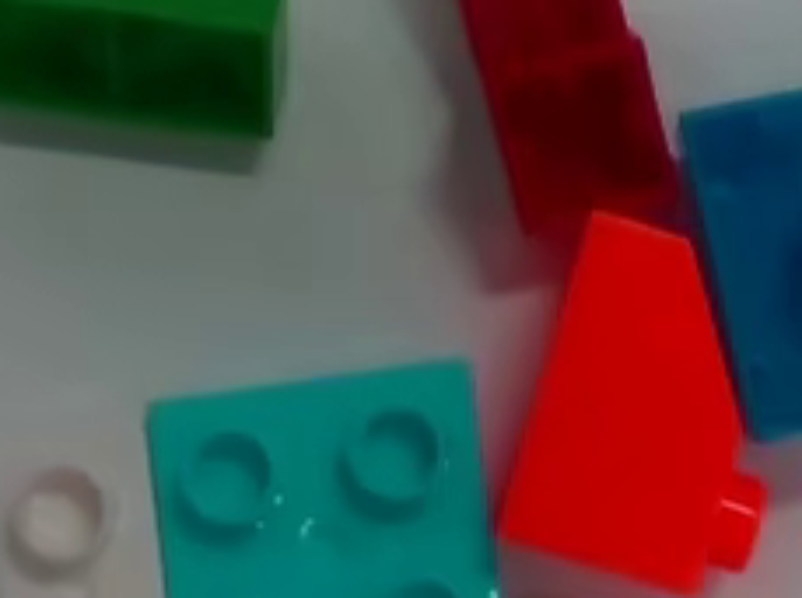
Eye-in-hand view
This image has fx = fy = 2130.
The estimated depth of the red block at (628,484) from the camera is 0.19 m.
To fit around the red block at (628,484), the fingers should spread 0.02 m.
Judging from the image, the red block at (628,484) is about 0.03 m long.
